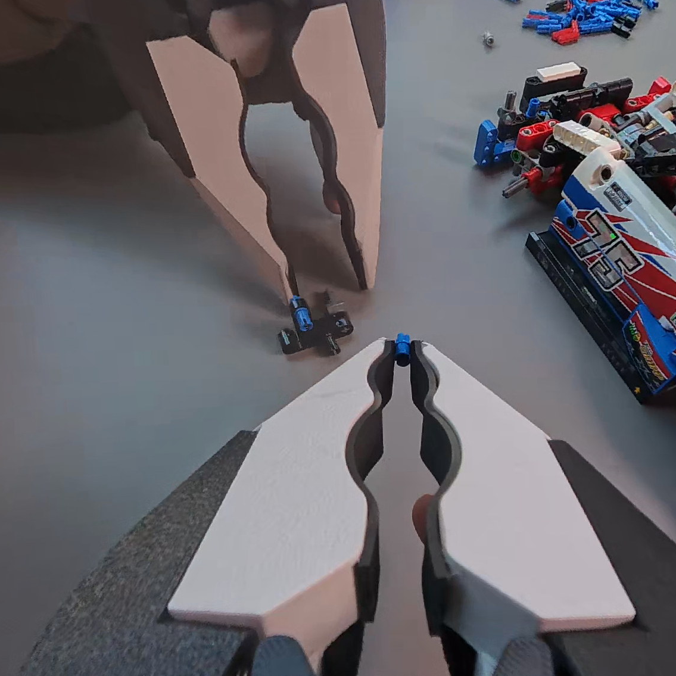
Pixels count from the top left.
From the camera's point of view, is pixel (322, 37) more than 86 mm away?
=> yep
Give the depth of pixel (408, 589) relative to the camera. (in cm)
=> It's 15.2 cm away.
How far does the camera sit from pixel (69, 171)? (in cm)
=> 28.7 cm or so.
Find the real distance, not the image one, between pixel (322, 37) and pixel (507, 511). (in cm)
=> Looks like 17.8 cm.
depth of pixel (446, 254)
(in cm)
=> About 23.4 cm.
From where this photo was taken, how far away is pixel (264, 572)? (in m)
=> That's 0.068 m.
